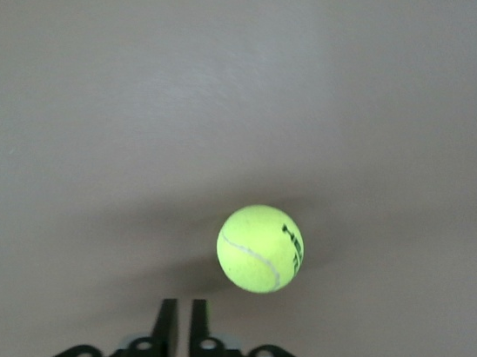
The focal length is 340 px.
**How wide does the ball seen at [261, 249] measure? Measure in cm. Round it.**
7

